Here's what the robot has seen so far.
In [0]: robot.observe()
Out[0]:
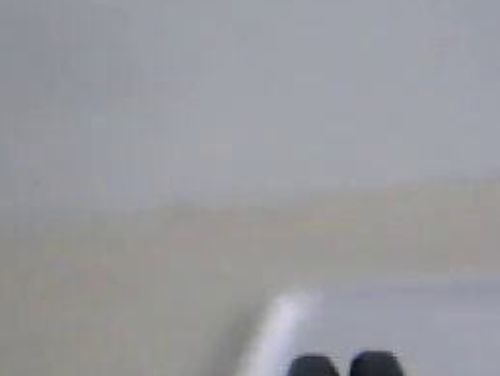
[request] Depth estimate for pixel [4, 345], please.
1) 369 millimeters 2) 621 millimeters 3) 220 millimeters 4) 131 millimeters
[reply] 2
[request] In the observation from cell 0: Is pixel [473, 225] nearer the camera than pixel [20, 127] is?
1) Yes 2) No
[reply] 1
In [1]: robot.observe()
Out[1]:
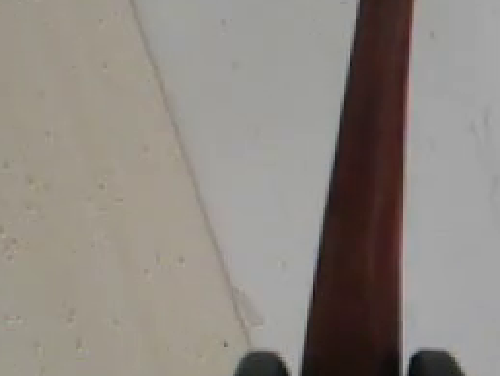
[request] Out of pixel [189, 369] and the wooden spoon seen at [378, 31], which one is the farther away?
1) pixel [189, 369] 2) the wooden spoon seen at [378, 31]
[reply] 1
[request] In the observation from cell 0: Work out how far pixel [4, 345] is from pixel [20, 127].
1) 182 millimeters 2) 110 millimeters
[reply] 1
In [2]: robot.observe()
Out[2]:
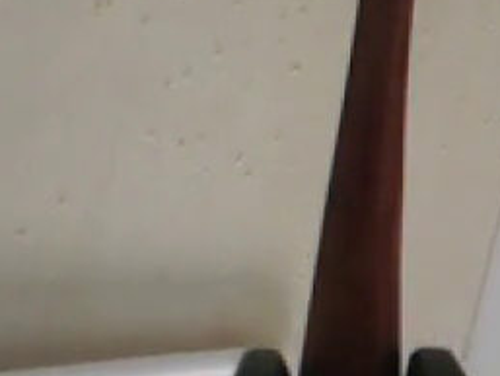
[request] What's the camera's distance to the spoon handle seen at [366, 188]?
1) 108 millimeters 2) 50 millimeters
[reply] 1
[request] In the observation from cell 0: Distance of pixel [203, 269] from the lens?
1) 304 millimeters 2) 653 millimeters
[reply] 2
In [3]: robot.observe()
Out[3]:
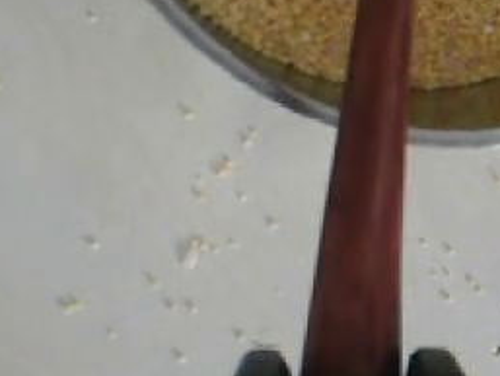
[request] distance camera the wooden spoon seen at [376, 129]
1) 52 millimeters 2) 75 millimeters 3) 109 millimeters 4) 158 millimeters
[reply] 3
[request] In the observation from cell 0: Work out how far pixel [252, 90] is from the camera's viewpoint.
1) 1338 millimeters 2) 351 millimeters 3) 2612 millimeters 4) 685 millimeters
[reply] 4
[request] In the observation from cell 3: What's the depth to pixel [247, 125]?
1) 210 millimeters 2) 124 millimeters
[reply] 1
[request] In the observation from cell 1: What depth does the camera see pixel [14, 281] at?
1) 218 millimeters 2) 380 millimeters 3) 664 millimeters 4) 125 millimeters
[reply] 2
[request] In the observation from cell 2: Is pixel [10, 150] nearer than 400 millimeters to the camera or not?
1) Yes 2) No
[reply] 1
